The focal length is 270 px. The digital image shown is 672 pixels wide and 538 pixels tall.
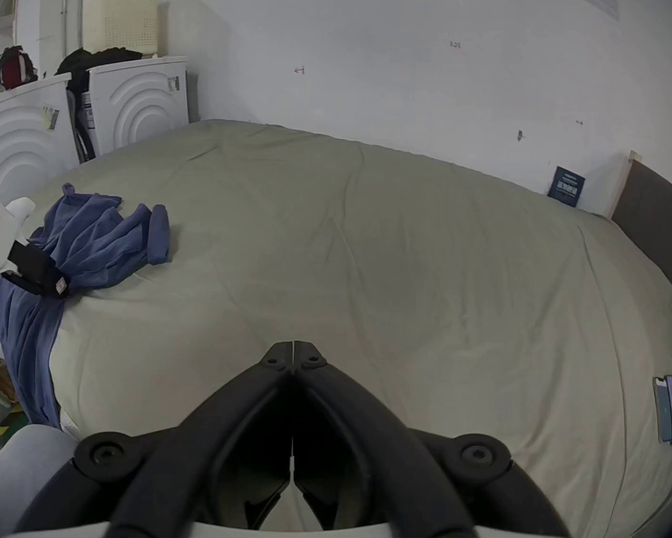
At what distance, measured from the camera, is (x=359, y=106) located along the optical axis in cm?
99.5

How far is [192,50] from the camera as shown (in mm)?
976

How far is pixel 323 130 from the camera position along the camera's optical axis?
3.612 feet

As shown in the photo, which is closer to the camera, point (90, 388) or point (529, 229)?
point (90, 388)

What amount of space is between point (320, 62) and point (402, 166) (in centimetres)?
62.8

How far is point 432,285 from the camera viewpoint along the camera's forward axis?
0.387 meters

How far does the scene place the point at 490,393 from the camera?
26.3cm

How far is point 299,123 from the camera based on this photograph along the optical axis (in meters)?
1.110

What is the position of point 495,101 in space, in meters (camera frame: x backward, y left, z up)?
(-0.815, -0.659, 0.616)

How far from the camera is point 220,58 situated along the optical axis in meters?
0.987

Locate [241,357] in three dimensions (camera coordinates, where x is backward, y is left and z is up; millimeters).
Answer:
(-262, 95, -94)

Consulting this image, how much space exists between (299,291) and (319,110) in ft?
3.308

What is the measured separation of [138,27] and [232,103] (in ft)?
2.300

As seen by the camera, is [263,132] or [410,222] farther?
[263,132]

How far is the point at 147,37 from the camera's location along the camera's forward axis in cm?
78.8

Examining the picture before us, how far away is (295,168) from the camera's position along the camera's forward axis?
0.654m

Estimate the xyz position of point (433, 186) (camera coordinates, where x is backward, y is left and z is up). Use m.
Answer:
(-0.687, -0.272, 0.215)

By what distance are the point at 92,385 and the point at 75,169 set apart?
0.803 metres

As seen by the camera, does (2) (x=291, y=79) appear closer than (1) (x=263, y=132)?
No

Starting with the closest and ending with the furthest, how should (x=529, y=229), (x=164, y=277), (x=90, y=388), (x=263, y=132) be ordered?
(x=90, y=388)
(x=164, y=277)
(x=529, y=229)
(x=263, y=132)

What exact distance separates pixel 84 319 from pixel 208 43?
1455 mm

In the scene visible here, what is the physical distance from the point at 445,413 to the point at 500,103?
1.102 meters

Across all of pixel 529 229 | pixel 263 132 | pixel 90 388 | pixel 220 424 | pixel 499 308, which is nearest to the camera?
pixel 220 424
